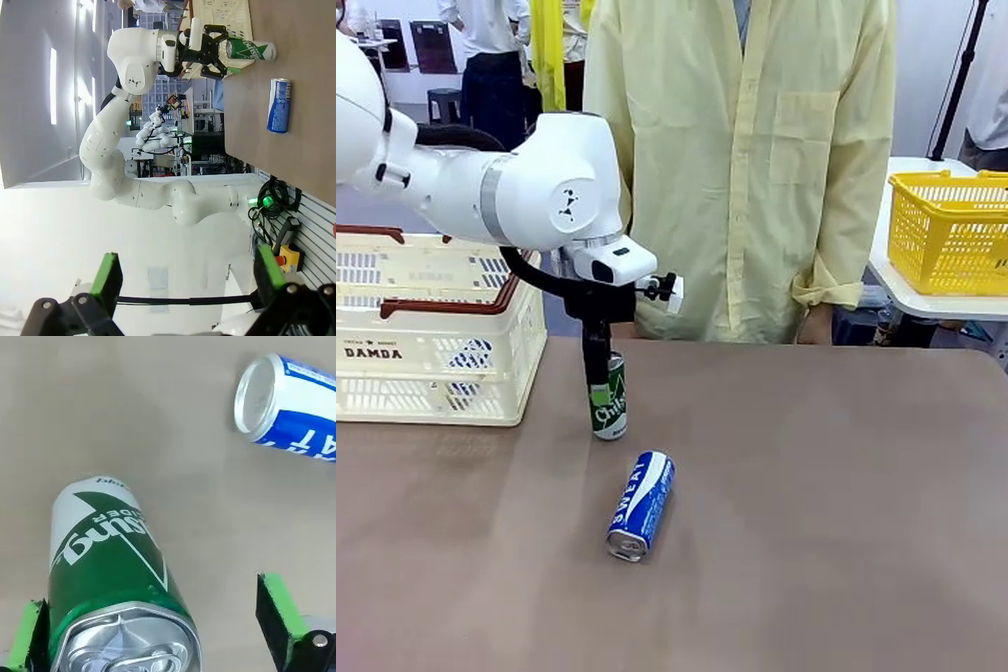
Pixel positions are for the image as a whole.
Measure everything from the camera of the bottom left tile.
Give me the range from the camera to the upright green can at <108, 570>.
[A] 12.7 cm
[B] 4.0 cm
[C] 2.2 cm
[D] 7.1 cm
A
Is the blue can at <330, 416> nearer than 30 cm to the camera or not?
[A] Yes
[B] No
A
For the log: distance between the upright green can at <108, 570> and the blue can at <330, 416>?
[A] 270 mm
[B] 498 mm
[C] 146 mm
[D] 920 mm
C
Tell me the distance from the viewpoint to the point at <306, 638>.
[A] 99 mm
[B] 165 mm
A
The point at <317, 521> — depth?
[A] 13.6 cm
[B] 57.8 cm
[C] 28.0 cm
C
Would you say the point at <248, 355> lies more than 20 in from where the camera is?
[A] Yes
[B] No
B
